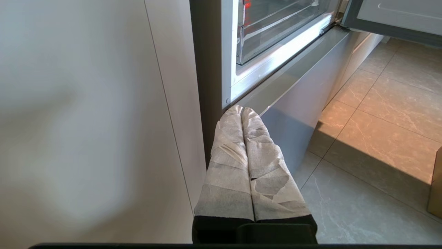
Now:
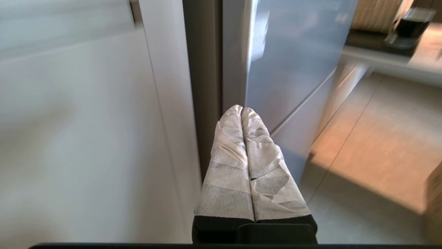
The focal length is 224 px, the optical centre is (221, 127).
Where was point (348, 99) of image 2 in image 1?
[362, 66]
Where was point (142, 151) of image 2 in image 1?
[135, 104]
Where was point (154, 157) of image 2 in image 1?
[150, 112]
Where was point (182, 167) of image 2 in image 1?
[182, 126]
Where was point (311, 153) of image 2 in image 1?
[319, 122]
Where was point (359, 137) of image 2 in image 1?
[371, 106]
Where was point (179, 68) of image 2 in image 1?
[176, 1]
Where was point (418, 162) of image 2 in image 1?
[431, 132]
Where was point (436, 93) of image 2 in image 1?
out of view
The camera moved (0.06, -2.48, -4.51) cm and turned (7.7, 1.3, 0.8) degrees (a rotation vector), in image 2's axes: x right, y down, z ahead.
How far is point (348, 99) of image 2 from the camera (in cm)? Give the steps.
Same point in image 1: (362, 66)
Lens distortion: small
Corrected for the turn = (362, 66) rotated by (-7.7, -1.3, -0.8) degrees = (351, 96)
Parallax in x = 351 - 348 = 3 px, too small to triangulate
Estimated depth ≈ 204.6 cm
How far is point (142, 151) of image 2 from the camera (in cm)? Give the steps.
Same point in image 1: (135, 104)
Lens distortion: small
Corrected for the turn = (135, 104) rotated by (-7.7, -1.3, -0.8) degrees = (129, 135)
Parallax in y = 135 - 151 = -16 px
Pixels from centre = 135 - 127 = 8 px
Depth = (focal length × move down - pixels from centre × move ahead) / parallax = (224 × (-2.48) - 8 × (-4.51)) / (-16) = (-555.52 - (-36.08)) / (-16) = -519.44 / (-16) = 32.5 cm
